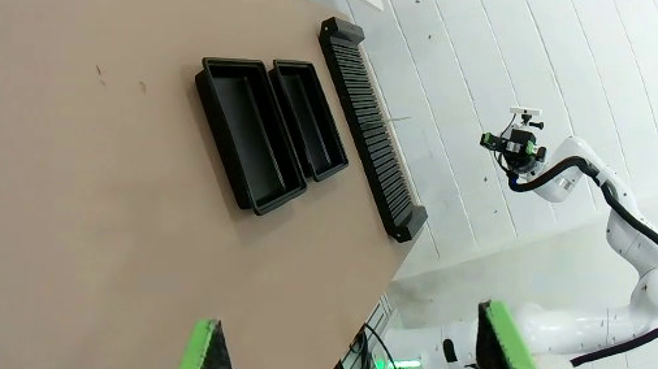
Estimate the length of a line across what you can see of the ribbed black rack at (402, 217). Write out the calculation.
Real size ≈ 47.2 cm
Opposite edges: (334, 18), (411, 237)
Size in pixels = sqrt((411 - 334)^2 + (237 - 18)^2) = 232 px
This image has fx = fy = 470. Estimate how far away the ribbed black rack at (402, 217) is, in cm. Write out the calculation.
Distance = focal length * real size / size in pixels = 470 * 47.2 / 232 = 95.6 cm
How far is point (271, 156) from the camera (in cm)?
61.8
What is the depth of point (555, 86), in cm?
188.9
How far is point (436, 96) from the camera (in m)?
2.051
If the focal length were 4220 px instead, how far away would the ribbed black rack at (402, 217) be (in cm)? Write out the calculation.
Distance = focal length * real size / size in pixels = 4220 * 47.2 / 232 = 858.6 cm
